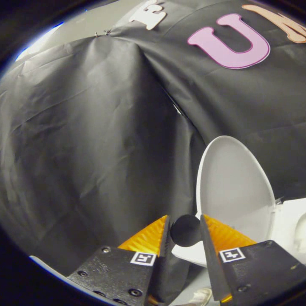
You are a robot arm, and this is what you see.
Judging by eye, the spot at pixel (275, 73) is 188 mm from the camera.
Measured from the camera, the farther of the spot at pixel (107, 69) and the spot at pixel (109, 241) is the spot at pixel (107, 69).
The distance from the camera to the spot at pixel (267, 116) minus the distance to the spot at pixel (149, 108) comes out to -138 mm.
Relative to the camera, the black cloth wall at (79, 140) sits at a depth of 386 mm.
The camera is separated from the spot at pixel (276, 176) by 319 mm.
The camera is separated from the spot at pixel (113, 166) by 377 mm.
